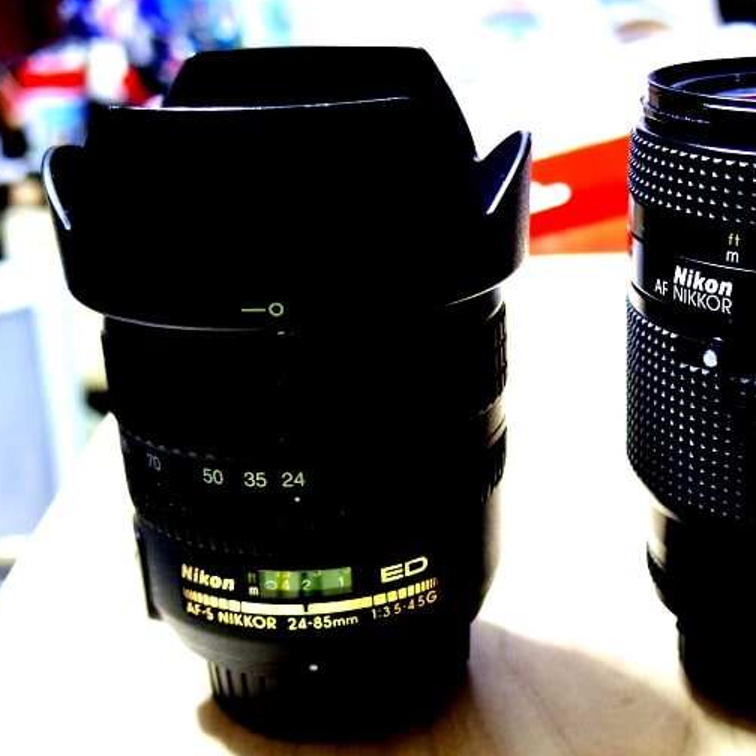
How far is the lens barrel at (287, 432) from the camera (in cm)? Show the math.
Edge pixels: (287, 45), (287, 735)
Physical span ≈ 13.3 cm
Span in pixels = 735 − 45 = 690 px
Focal length ≈ 1350 px
Distance from the camera = focal length × physical span ÷ span in pixels = 1350 × 13.3 ÷ 690 = 26.0 cm
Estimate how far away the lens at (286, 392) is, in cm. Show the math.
Edge pixels: (286, 48), (286, 737)
Physical span ≈ 13.3 cm
Span in pixels = 737 − 48 = 689 px
Distance from the camera = focal length × physical span ÷ span in pixels = 1350 × 13.3 ÷ 689 = 26.1 cm
